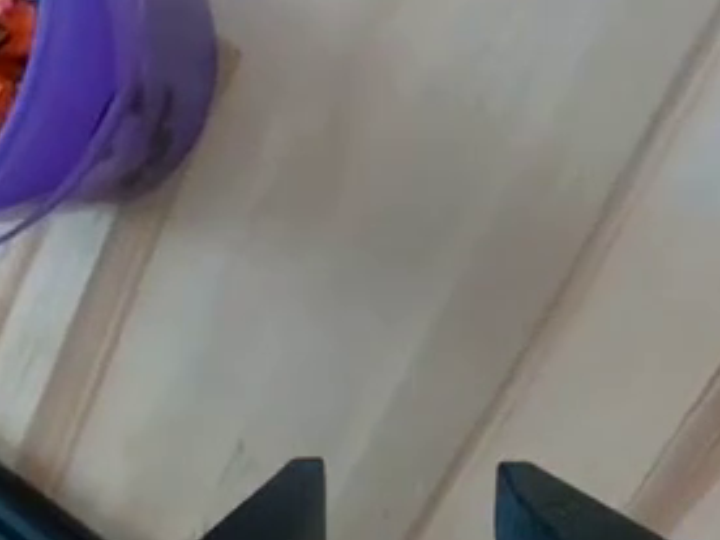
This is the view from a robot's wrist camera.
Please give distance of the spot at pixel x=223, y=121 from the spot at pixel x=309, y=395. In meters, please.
~0.107 m
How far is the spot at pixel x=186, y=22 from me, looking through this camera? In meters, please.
I'd say 0.294 m.
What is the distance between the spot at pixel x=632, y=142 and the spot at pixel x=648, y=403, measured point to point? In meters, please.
~0.084 m
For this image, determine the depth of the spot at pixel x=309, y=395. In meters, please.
Estimated at 0.313 m.
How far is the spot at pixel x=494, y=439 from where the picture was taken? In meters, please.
It's 0.292 m away.
